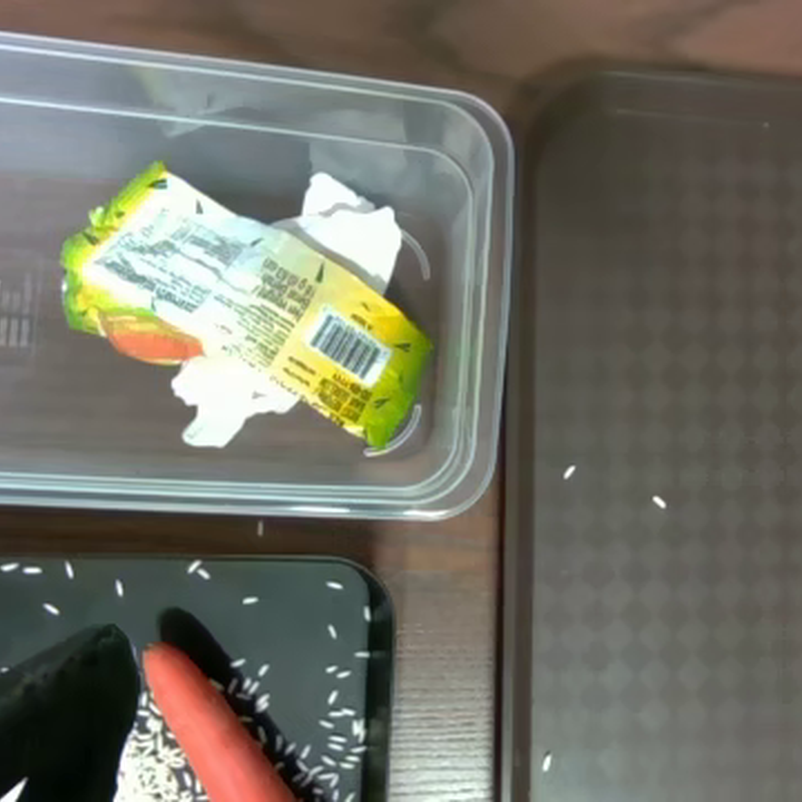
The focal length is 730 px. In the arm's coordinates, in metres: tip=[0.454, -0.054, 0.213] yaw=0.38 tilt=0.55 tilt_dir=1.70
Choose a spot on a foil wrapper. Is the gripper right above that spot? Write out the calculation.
Foil wrapper: pixel (243, 313)
Spot straight below the gripper: (398, 519)
Error right in the picture ~ -0.060 m
Error up in the picture ~ 0.079 m
Picture right, in the arm's axes = (cos(yaw), sin(yaw)) = (cos(0.38), sin(0.38)) = (0.929, 0.371)
Picture up, in the arm's axes = (-sin(yaw), cos(yaw)) = (-0.371, 0.929)
Move = error right * picture right + error up * picture up = -0.060 * (0.929, 0.371) + 0.079 * (-0.371, 0.929) = (-0.085, 0.051) m
Goal = tip + move = (0.454, -0.054) + (-0.085, 0.051) = (0.369, -0.003) m
Length of the move = sqrt((-0.085)**2 + 0.051**2) = 0.099 m
Lined up (within 0.02 m)? 0.099 >= 0.02, so no
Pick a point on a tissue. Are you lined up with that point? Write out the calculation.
Tissue: pixel (346, 223)
Spot straight below the gripper: (398, 519)
Error right in the picture ~ -0.025 m
Error up in the picture ~ 0.119 m
Picture right, in the arm's axes = (cos(yaw), sin(yaw)) = (cos(0.38), sin(0.38)) = (0.929, 0.371)
Picture up, in the arm's axes = (-sin(yaw), cos(yaw)) = (-0.371, 0.929)
Move = error right * picture right + error up * picture up = -0.025 * (0.929, 0.371) + 0.119 * (-0.371, 0.929) = (-0.067, 0.101) m
Goal = tip + move = (0.454, -0.054) + (-0.067, 0.101) = (0.387, 0.047) m
Length of the move = sqrt((-0.067)**2 + 0.101**2) = 0.121 m
Lined up (within 0.02 m)? 0.121 >= 0.02, so no
